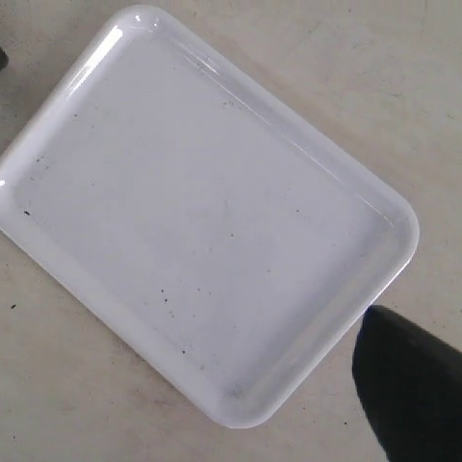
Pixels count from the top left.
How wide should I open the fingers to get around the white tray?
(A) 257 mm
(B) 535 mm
(A) 257 mm
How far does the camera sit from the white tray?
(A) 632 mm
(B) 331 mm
(B) 331 mm
